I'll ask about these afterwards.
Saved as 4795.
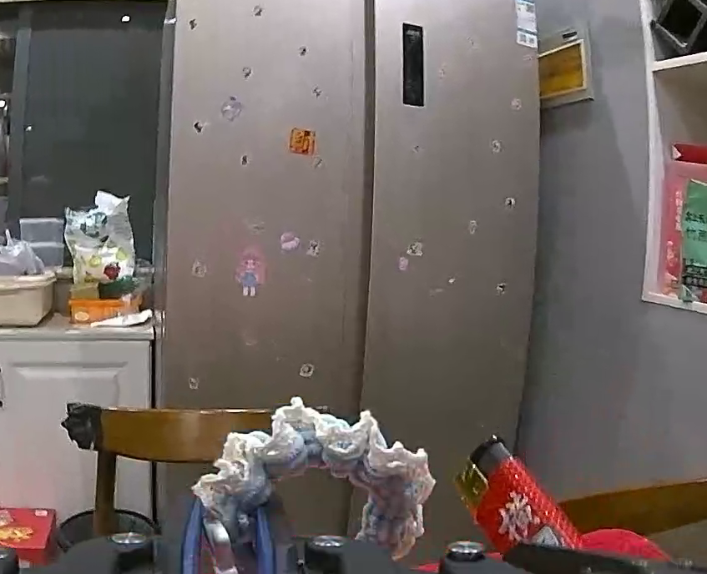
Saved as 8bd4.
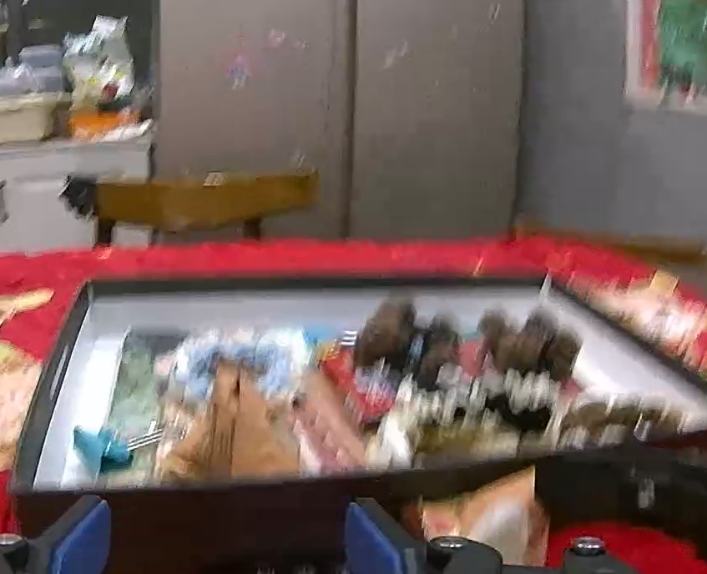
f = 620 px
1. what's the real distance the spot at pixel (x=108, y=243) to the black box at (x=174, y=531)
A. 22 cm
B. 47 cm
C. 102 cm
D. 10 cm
C
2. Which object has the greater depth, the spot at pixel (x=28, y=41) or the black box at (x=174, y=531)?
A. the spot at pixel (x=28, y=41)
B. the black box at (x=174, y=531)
A
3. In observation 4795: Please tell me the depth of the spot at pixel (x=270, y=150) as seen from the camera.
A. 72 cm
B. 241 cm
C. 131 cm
C
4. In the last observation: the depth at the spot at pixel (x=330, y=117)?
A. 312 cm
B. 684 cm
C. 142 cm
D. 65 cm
C
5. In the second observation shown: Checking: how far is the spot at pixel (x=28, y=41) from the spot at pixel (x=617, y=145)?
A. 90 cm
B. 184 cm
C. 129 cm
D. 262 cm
B
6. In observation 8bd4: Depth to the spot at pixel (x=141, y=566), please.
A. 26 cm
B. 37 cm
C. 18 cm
C
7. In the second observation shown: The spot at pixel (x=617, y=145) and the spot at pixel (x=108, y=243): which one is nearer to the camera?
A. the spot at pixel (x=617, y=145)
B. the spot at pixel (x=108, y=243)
B
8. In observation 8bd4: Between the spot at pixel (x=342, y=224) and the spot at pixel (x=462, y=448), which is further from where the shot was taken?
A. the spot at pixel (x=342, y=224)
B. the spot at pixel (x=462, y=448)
A
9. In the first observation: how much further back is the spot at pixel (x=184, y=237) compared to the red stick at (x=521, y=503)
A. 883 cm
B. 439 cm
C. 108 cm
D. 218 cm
C
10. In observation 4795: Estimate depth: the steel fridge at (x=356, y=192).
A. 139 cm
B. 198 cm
A
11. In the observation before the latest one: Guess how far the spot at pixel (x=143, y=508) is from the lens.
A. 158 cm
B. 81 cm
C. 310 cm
A
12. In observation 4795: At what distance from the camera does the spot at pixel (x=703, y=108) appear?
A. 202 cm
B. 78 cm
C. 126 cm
C
